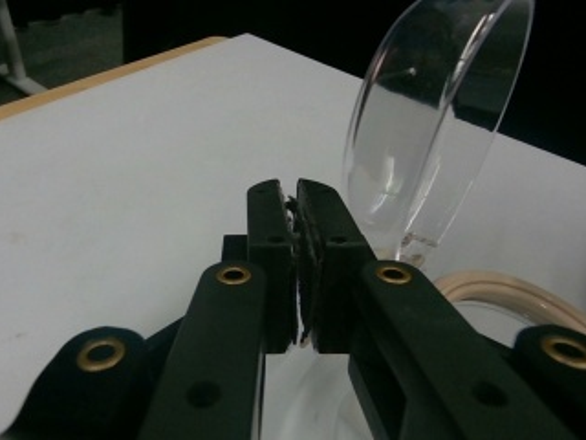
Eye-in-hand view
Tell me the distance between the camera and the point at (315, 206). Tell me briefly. The point at (315, 206) sits 10.0 cm from the camera.
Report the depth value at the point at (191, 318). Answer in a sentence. Looking through the camera, the point at (191, 318) is about 6.4 cm away.
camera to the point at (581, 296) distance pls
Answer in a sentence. Measured from the camera, the point at (581, 296) is 29.9 cm away.
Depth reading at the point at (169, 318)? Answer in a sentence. The camera is separated from the point at (169, 318) by 21.6 cm.
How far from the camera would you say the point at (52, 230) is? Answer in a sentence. In this image, the depth of the point at (52, 230) is roughly 24.1 cm.
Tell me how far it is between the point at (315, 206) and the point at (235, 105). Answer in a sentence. Taking depth into account, the point at (315, 206) and the point at (235, 105) are 33.0 cm apart.
